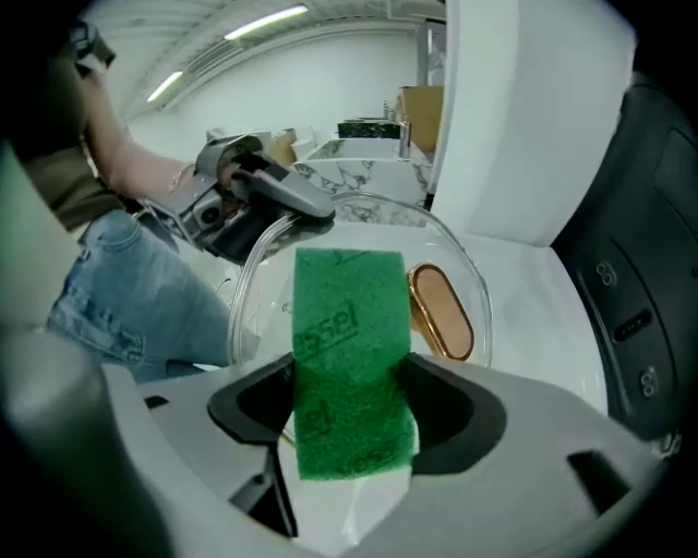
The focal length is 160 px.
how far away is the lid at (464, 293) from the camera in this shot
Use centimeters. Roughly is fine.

It's about 22 cm away.

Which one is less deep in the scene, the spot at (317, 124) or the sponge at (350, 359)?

The sponge at (350, 359) sits closer.

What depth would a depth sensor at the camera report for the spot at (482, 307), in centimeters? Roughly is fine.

Roughly 21 cm.

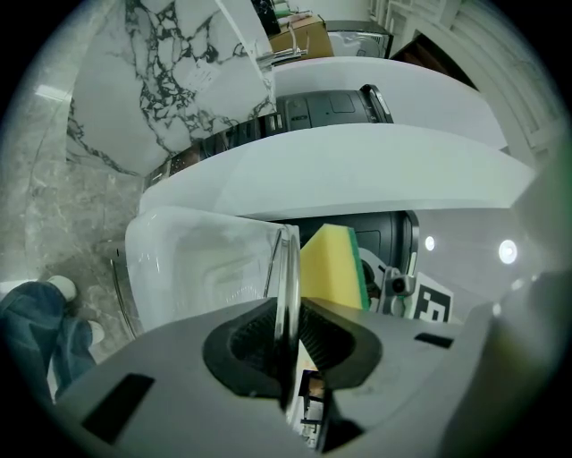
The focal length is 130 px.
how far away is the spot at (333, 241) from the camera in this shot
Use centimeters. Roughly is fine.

It's about 10 cm away.

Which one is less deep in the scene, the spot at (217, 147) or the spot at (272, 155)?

The spot at (272, 155) sits closer.

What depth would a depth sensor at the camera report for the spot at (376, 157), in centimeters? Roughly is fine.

Roughly 26 cm.

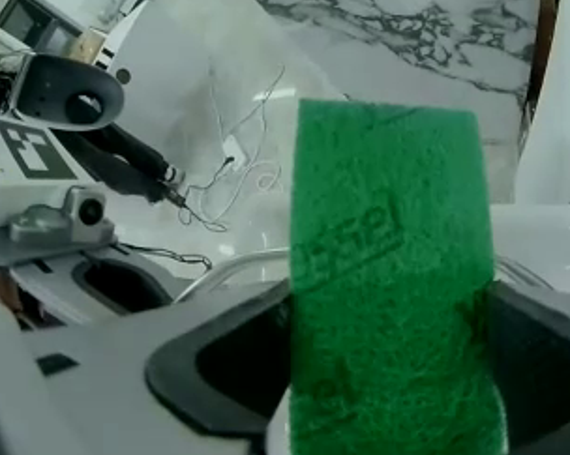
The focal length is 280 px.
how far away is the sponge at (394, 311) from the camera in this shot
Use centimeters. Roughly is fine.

It's about 10 cm away.

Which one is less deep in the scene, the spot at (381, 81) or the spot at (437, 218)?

The spot at (437, 218) sits closer.

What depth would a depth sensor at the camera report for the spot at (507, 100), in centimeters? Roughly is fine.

Roughly 46 cm.

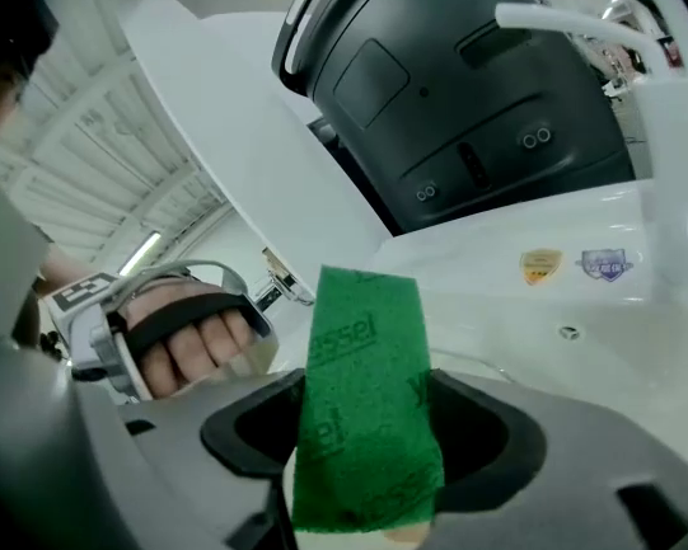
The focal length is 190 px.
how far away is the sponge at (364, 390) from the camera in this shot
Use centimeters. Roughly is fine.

It's about 9 cm away.

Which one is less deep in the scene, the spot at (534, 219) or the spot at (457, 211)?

The spot at (534, 219) sits closer.

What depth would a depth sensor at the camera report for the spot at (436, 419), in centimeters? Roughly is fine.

Roughly 8 cm.

